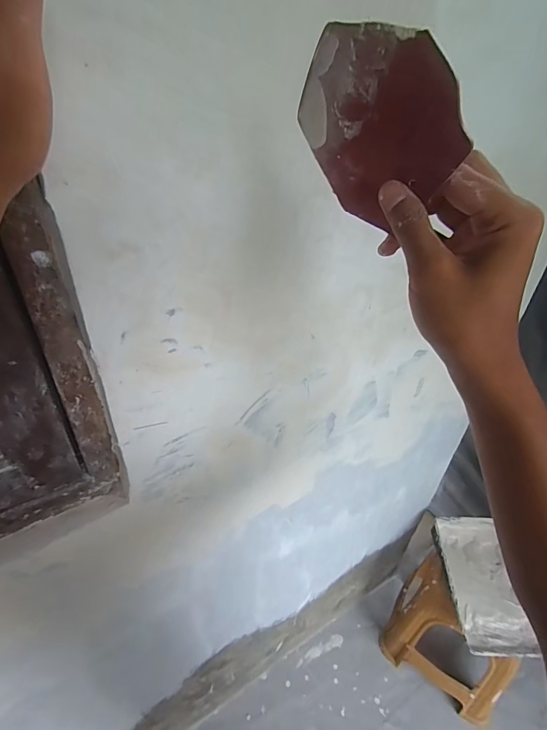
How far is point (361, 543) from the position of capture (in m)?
1.079

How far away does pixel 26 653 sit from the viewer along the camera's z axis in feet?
1.656

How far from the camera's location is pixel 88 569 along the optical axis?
479 mm

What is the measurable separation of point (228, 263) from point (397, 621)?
140.6 cm

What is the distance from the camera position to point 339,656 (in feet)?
4.173

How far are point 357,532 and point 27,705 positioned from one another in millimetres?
755

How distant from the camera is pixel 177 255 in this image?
340 millimetres

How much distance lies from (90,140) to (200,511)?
48.7 centimetres

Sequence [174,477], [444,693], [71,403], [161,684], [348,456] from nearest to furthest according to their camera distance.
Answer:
1. [71,403]
2. [174,477]
3. [348,456]
4. [161,684]
5. [444,693]

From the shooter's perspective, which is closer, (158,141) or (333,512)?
(158,141)

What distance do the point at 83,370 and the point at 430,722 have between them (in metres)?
1.494

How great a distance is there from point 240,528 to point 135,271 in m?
0.503

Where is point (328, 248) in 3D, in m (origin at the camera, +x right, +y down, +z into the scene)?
(0.065, -0.137, 0.430)

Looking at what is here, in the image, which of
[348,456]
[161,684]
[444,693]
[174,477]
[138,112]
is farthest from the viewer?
[444,693]

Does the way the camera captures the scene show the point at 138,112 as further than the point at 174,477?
No

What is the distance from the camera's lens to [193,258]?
1.151ft

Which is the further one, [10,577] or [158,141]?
[10,577]

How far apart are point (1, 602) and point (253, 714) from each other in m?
1.116

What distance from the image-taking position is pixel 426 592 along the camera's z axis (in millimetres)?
1103

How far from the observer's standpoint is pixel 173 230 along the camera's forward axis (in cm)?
32.7

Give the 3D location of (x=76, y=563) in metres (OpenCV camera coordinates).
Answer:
(-0.249, 0.250, 0.459)

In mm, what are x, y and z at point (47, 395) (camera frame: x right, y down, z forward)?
(-231, 31, 373)

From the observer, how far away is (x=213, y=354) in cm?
41.8
